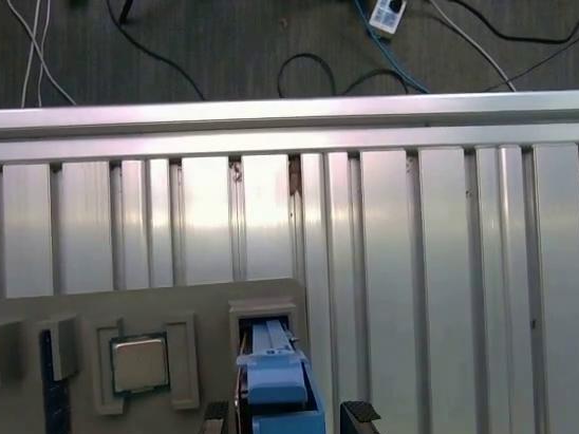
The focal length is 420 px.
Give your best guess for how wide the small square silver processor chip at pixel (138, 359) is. Around 1.3 inches.
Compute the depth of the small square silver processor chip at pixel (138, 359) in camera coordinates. Around 10.2 inches.
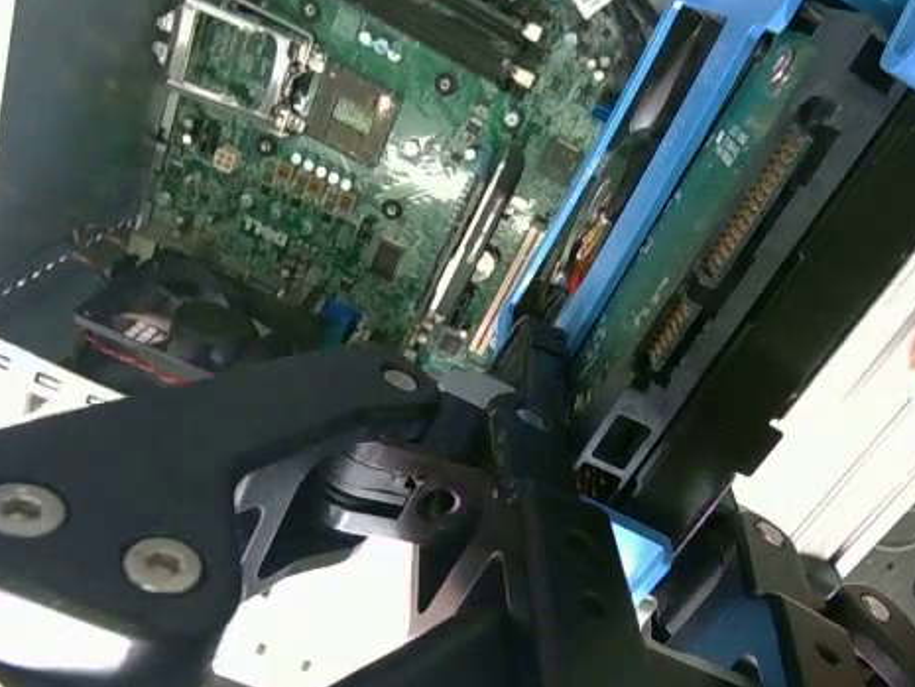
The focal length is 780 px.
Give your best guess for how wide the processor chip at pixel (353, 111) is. Around 1.6 inches.
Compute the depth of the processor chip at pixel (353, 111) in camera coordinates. Around 16.3 inches.
